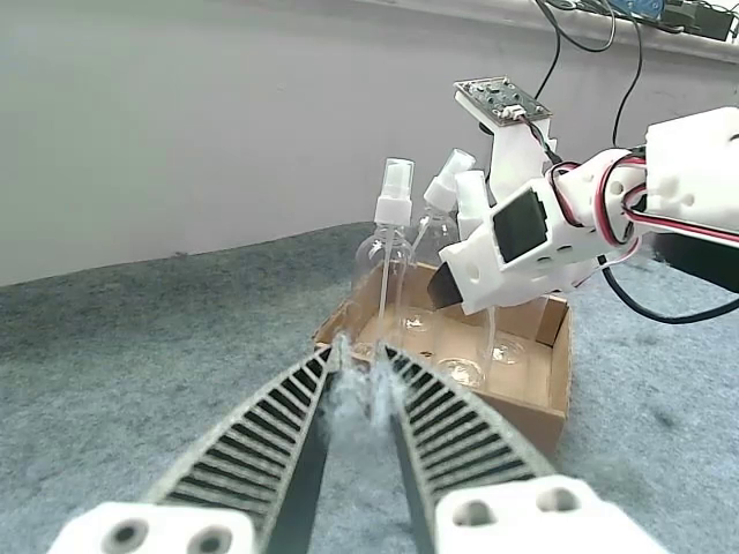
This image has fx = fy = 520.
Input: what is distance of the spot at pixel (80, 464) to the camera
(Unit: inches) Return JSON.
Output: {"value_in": 10.8}
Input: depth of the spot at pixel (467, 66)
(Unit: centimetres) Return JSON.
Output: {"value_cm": 60.7}
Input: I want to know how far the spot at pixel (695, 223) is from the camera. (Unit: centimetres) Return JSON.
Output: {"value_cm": 18.4}
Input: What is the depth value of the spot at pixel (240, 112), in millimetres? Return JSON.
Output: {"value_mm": 476}
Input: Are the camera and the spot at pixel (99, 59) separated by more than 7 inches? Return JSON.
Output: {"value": true}
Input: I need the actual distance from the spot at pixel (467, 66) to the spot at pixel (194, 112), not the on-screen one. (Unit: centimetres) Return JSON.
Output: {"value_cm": 32.3}
